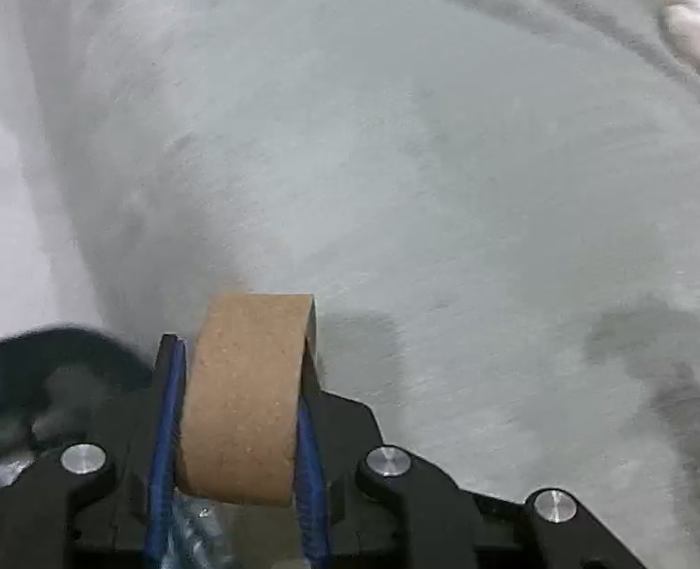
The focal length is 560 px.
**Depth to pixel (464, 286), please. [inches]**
6.4 in.

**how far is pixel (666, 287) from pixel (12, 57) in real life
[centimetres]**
80.4 cm.

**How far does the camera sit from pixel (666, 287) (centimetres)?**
18.0 cm.

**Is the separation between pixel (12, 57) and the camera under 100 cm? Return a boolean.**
True

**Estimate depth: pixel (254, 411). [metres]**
0.095 m.

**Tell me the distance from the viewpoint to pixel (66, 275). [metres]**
0.549 m.

